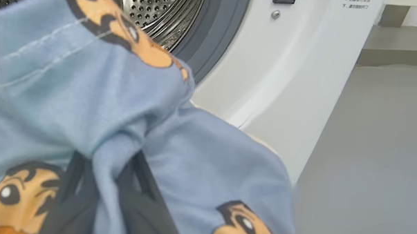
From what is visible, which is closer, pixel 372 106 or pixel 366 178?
pixel 366 178

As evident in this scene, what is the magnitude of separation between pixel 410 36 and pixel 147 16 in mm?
1249

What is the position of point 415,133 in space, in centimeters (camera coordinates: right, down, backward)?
(52.8, 4.1, -103.2)

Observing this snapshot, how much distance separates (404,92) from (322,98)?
0.946m

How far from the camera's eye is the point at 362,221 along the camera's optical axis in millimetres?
739

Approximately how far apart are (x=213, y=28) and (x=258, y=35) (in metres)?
0.048

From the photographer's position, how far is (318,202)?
0.753m

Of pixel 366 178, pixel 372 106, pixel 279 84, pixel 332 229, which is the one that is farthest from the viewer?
pixel 372 106

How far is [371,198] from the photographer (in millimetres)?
799

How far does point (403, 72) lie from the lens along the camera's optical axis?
1.341 m

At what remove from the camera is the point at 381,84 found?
4.076ft

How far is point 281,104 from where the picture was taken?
0.391 meters

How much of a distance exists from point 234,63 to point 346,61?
110mm

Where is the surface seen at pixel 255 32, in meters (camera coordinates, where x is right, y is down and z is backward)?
(0.045, -0.083, -0.350)

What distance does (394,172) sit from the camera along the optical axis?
88.3 centimetres

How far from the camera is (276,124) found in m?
0.409
